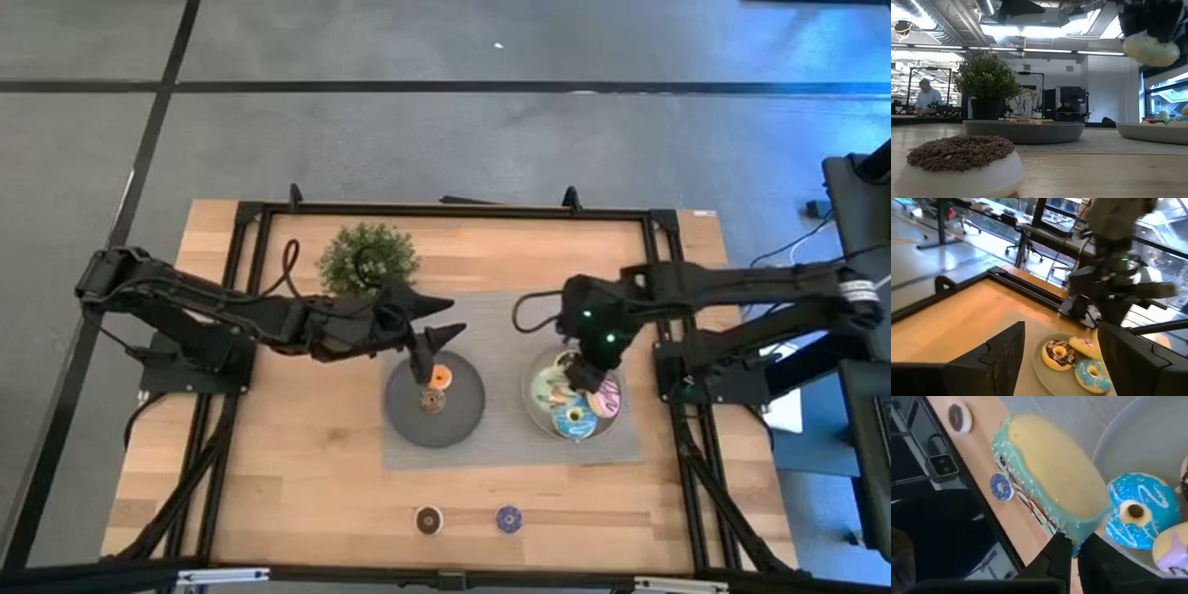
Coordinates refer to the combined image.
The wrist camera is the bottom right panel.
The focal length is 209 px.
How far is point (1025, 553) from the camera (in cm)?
39.1
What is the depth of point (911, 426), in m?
2.083
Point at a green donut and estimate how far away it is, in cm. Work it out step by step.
Pixel: (1047, 476)
Edges: (1007, 419), (1097, 526)
Span in pixels = sqrt((1097 - 1007)**2 + (526 - 419)**2) = 140 px
Real span ~ 6.5 cm
Depth = focal length * real span / span in pixels = 209 * 6.5 / 140 = 9.7 cm
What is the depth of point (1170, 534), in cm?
16.8
